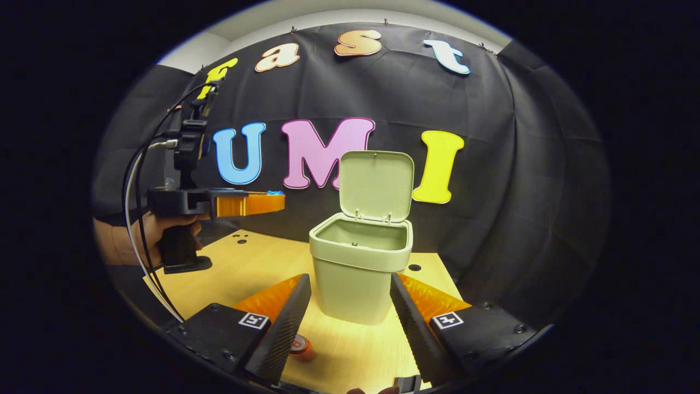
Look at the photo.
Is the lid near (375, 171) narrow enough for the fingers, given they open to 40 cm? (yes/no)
Yes.
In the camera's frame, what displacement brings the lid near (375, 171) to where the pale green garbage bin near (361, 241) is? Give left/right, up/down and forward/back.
Left 3.0 cm, down 22.1 cm, forward 8.4 cm.
